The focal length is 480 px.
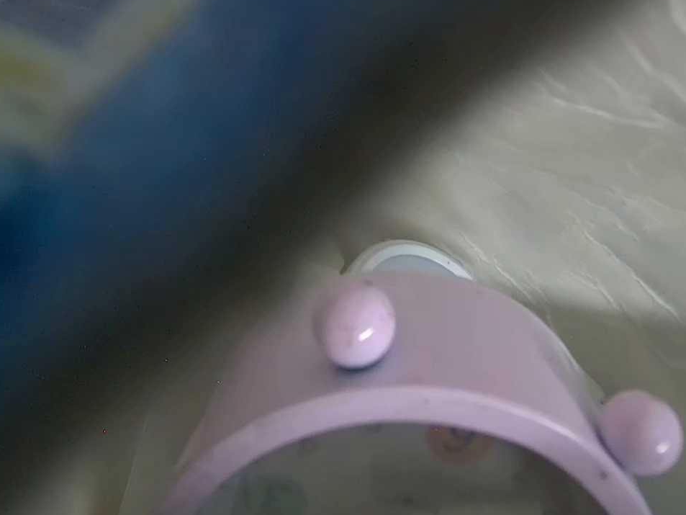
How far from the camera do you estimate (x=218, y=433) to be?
0.226 feet

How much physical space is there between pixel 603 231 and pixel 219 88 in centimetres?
24.3

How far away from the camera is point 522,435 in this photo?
6.2cm

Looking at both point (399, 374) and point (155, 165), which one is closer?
point (399, 374)

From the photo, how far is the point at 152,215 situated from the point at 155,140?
0.043 m

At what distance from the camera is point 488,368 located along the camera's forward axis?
0.067 meters

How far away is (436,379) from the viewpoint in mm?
63

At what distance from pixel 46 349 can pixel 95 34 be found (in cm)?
17.5

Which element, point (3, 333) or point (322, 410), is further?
point (3, 333)

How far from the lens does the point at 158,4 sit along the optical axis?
1.063 feet

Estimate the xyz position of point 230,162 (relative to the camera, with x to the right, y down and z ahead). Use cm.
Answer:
(-6.5, -5.3, 30.3)

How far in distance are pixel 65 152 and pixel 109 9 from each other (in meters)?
0.091

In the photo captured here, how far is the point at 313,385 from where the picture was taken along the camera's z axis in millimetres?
66

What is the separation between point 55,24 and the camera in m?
0.311

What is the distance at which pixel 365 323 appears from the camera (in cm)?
6.3

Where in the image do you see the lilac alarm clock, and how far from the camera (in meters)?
[402, 513], 0.085 meters

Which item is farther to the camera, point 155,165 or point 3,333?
point 155,165

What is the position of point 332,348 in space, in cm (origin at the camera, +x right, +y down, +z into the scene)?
(-0.1, 1.1, 6.4)
